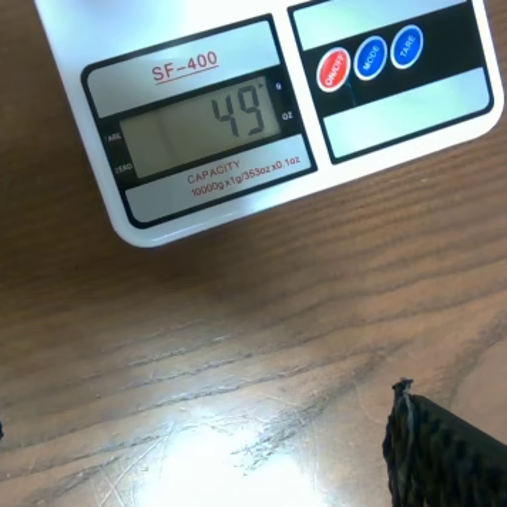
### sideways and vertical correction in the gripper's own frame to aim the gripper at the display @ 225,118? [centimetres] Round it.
right by 1, up by 5

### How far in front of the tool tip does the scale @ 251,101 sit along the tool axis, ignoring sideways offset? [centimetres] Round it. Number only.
9

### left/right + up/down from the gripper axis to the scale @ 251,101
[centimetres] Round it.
right by 2, up by 5

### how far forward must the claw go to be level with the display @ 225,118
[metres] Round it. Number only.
0.09

